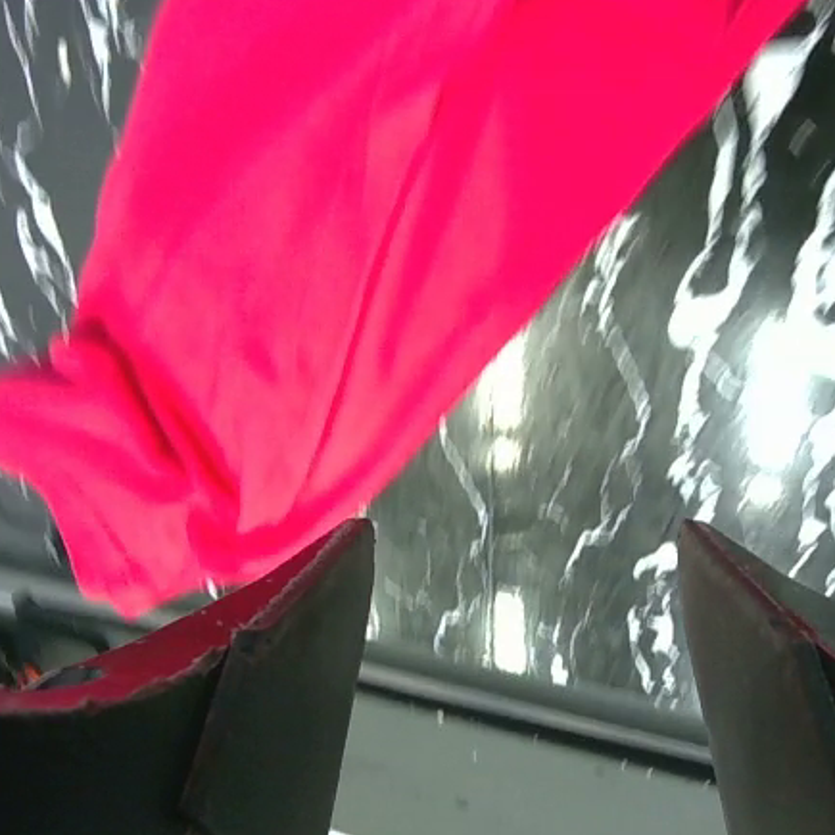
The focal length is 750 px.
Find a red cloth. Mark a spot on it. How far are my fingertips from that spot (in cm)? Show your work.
Where the fingertips would meet: pixel (522, 538), depth ≈ 14.9 cm
Red cloth: pixel (367, 164), depth ≈ 25.8 cm
Forward = object depth - fingertip depth = 25.8 - 14.9 = 10.9 cm
Right of the fingertips ≈ -5.5 cm
Down from the fingertips ≈ -11.5 cm
Straight-line distance = √(forward² + right² + down²) = √(10.9² + (-5.5)² + (-11.5)²) = 16.8 cm
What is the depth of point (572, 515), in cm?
31.0
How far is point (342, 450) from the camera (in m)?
0.322
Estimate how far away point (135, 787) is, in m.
0.061
